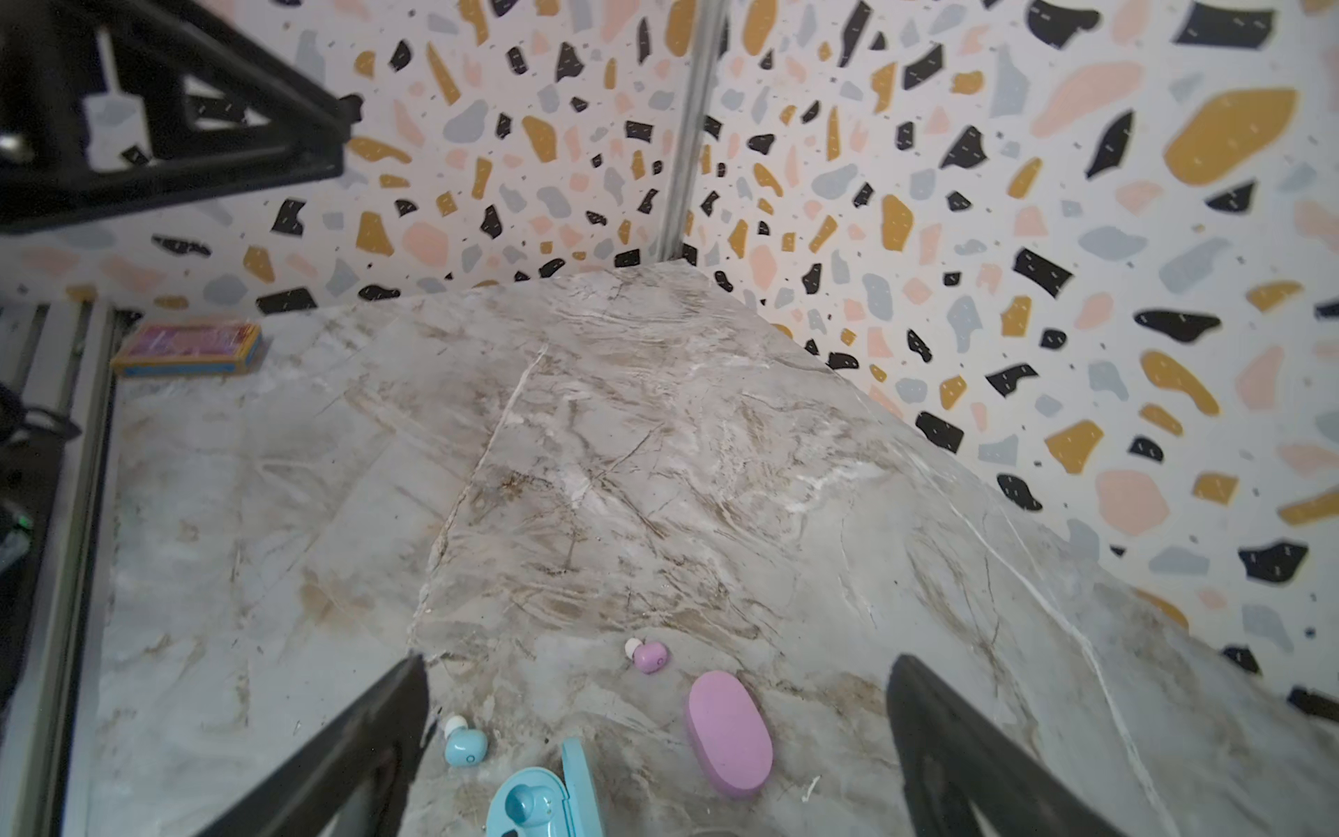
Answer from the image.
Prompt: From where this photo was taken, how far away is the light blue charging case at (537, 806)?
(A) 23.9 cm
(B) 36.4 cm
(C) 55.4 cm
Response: A

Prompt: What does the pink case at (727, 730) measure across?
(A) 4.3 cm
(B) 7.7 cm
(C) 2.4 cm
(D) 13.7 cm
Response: A

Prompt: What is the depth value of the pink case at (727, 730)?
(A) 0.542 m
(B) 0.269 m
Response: B

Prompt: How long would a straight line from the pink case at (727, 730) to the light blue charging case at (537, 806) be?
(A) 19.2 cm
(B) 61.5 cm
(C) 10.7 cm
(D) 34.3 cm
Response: C

